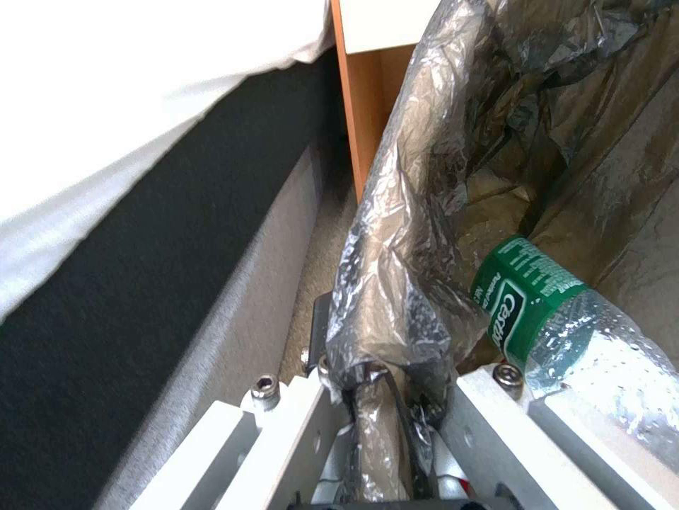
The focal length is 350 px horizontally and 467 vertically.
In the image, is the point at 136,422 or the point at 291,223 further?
the point at 291,223

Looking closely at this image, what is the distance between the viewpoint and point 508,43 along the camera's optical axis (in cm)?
13.7

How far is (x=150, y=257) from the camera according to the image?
1.022 feet

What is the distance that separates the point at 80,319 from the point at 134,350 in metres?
0.058

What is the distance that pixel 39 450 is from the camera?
0.792 feet

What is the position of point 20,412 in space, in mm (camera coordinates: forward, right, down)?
(228, -212, 78)

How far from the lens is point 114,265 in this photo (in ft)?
0.914

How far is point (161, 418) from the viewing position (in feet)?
1.112

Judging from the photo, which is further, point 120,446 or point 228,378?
point 228,378

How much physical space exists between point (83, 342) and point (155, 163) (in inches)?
4.84

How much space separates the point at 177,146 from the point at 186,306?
0.406 feet

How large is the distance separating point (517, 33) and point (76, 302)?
304 mm

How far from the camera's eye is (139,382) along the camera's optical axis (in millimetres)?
317

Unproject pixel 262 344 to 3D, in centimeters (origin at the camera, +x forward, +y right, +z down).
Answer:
(50.8, -11.1, 9.6)

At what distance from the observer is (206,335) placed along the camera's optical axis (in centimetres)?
39.5

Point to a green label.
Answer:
(530, 305)

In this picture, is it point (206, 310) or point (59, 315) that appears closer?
point (59, 315)

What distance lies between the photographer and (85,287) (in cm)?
25.8
